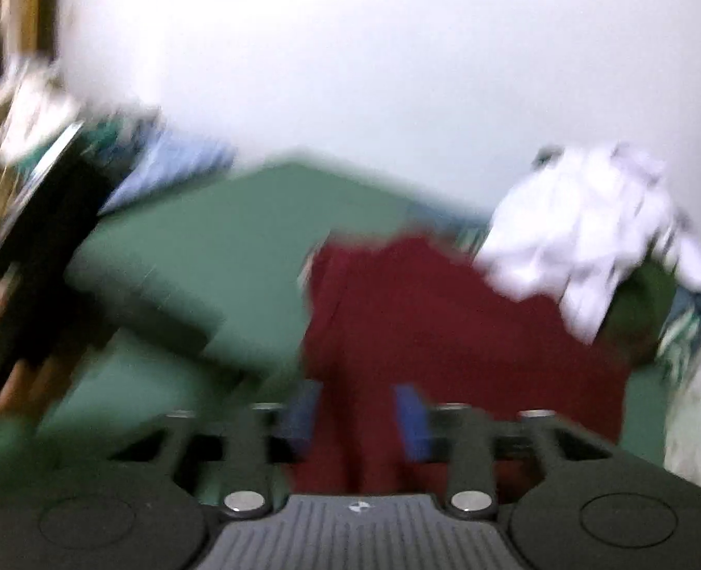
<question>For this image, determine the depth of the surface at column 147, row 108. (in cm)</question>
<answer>104.3 cm.</answer>
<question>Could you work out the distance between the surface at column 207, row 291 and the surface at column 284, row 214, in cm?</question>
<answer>20.6 cm.</answer>
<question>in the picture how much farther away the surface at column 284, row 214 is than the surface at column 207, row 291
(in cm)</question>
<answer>16.1 cm.</answer>
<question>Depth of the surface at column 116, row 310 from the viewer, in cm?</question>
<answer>15.6 cm.</answer>
